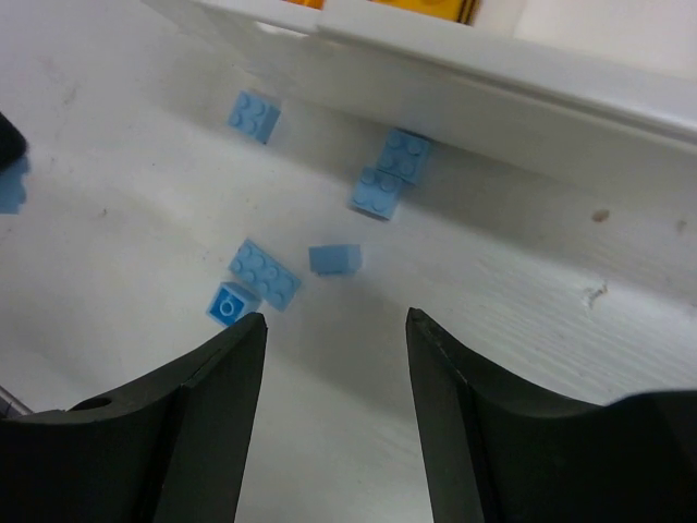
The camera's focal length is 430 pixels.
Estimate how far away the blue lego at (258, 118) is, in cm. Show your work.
Physical size ≈ 1.8 cm
Edge pixels: (234, 107), (273, 126)
Apparent size = sqrt((273 - 234)^2 + (126 - 107)^2) = 43 px
Depth = focal length * physical size / apparent size = 430 * 1.8 / 43 = 18.0 cm
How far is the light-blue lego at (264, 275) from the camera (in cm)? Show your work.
Physical size ≈ 3.2 cm
Edge pixels: (237, 254), (292, 298)
Apparent size = sqrt((292 - 237)^2 + (298 - 254)^2) = 70 px
Depth = focal length * physical size / apparent size = 430 * 3.2 / 70 = 19.7 cm
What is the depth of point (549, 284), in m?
0.154
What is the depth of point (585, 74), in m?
0.066
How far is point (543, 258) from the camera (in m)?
0.154
